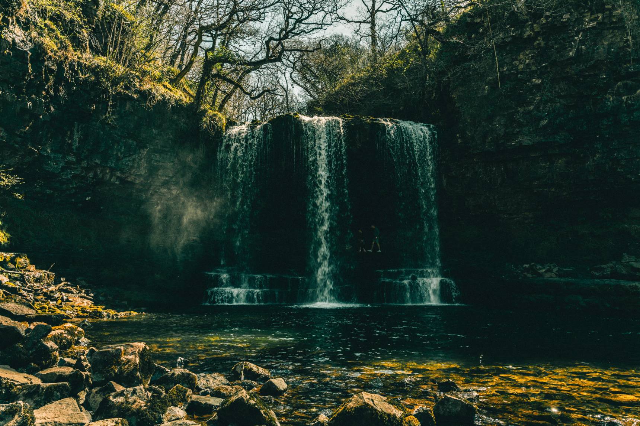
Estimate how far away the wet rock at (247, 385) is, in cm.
461.7
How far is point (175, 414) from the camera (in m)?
3.64
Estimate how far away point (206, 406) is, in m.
3.85
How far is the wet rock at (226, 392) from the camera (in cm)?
423.0
